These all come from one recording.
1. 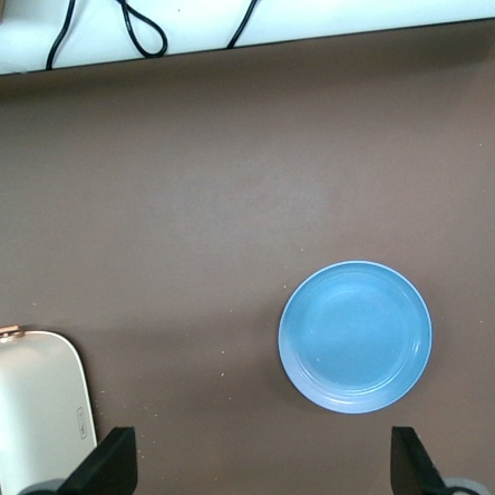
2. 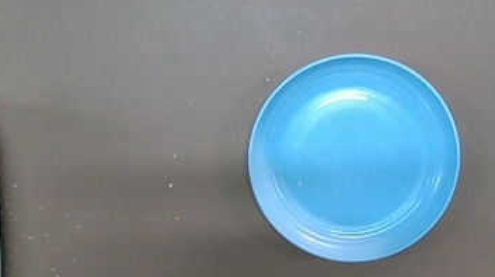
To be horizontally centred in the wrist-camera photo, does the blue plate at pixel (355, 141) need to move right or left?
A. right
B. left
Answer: B.
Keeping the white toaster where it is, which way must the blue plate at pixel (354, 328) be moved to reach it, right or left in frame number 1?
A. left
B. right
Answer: A.
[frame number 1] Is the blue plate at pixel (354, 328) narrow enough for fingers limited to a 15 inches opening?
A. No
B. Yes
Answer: B.
